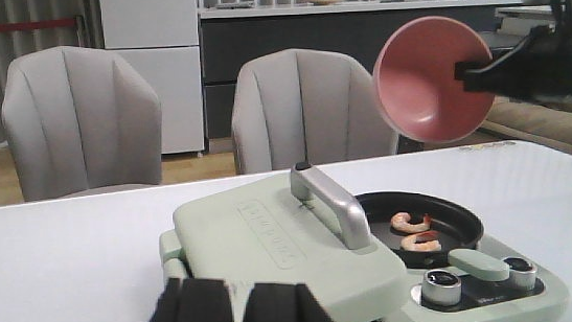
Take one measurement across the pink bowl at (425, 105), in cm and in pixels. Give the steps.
True span ≈ 13.0 cm
Edge pixels: (433, 17), (433, 141)
Apparent span = 141 − 17 = 124 px
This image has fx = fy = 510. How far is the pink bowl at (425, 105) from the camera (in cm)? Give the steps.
Depth = focal length × true span / apparent span = 510 × 13.0 / 124 = 53.5 cm
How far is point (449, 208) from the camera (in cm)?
62.5
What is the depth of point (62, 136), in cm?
166.2
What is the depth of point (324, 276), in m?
0.418
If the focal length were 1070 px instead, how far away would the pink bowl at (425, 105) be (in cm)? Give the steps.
Depth = focal length × true span / apparent span = 1070 × 13.0 / 124 = 112.2 cm
